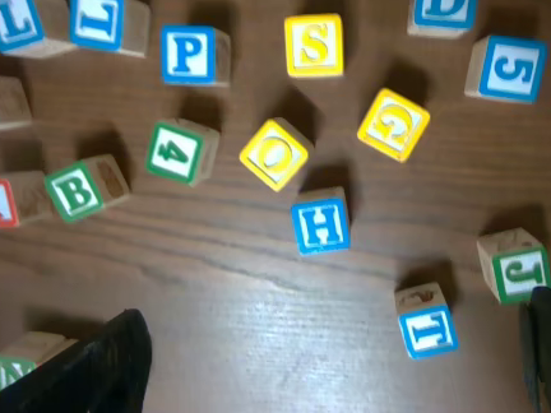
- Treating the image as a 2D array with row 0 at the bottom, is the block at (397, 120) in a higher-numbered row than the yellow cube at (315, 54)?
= no
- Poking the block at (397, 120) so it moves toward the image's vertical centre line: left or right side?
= right
